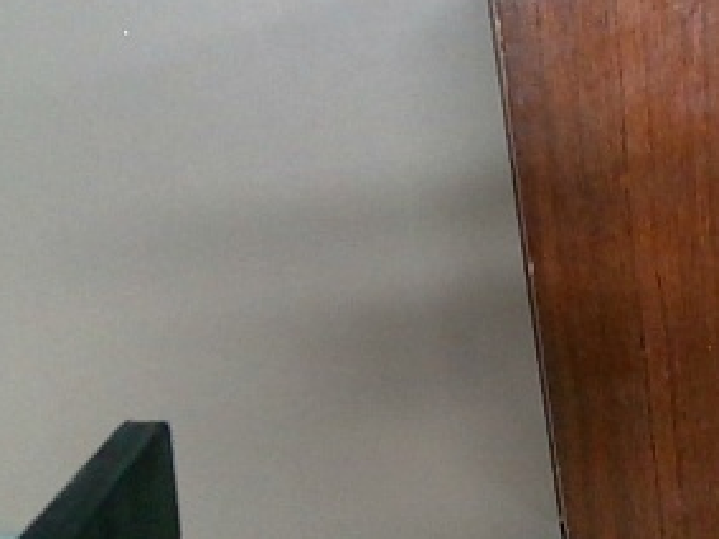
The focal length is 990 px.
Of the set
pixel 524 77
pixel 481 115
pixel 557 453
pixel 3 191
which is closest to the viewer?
pixel 524 77

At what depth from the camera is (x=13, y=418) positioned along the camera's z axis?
61.9 cm

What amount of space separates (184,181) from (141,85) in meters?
0.06

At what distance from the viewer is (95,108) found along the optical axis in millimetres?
560

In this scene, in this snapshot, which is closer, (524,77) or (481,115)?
(524,77)

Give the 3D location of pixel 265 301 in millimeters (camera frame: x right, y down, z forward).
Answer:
(-53, 17, 583)

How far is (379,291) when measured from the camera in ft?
1.89

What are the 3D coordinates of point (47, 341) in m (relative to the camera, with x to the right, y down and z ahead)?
(-0.179, 0.040, 0.603)

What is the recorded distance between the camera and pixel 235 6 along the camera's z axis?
1.755 feet

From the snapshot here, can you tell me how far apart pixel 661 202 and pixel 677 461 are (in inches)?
3.91

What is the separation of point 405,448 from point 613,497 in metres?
0.24

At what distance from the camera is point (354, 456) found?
60.7cm

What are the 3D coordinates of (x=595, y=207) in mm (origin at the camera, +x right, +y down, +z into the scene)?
(83, -22, 340)

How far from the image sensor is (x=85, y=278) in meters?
0.59

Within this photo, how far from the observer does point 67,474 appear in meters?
0.62

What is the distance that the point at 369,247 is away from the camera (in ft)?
1.86

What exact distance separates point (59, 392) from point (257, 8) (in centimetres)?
25.5

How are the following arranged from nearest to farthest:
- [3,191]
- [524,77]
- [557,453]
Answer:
[524,77] → [557,453] → [3,191]

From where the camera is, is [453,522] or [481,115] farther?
[453,522]

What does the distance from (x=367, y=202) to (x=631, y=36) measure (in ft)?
0.84

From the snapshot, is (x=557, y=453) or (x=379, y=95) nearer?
(x=557, y=453)

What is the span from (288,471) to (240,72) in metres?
0.24

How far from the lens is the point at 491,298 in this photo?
0.57 metres
